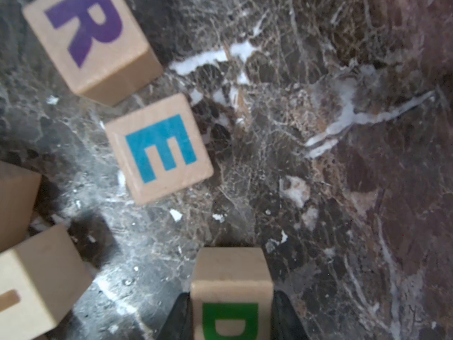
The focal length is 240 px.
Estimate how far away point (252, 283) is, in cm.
8.8
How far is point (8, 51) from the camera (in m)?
0.10
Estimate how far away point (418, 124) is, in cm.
12.3
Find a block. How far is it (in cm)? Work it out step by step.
Location: (82, 21)
Edge pixels: (54, 64), (133, 16)
Size in the image = √((133 - 54)² + (64 - 16)²) = 92 px
Actual size ≈ 2.9 cm
Depth = focal length · actual size / size in the image = 240 · 2.9 / 92 = 7.6 cm
